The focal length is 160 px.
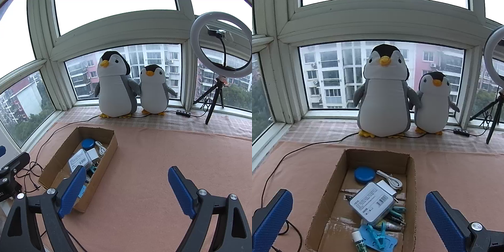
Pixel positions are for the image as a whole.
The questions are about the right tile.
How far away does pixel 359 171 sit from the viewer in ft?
1.270

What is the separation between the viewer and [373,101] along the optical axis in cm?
50.2

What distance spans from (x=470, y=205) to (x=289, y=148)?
22.26 inches

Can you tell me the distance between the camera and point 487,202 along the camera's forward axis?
319 mm

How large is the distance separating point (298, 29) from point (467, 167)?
27.58 inches

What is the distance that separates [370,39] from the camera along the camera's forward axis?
514 millimetres

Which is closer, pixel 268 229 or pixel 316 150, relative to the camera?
pixel 268 229

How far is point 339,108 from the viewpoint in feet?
2.246

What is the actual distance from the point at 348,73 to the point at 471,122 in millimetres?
551

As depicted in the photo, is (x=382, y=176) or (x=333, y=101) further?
(x=333, y=101)

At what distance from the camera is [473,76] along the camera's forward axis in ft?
1.681

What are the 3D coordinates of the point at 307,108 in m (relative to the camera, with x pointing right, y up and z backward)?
(-0.307, 0.084, -0.679)

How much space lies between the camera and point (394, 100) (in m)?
0.492

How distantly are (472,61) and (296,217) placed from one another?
0.712 m

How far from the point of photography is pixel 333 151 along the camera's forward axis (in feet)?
1.580

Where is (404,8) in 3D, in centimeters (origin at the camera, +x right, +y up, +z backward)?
(9.4, 36.7, -41.3)

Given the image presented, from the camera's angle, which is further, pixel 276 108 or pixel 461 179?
pixel 276 108

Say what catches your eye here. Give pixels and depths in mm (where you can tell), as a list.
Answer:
- blue clip stand (381,239): 239 mm
- white cable (390,179)
- black cable (273,172)
- white power bank (372,202): 285 mm
- open cardboard box (319,211): 254 mm
- green-and-white tube (363,247): 221 mm
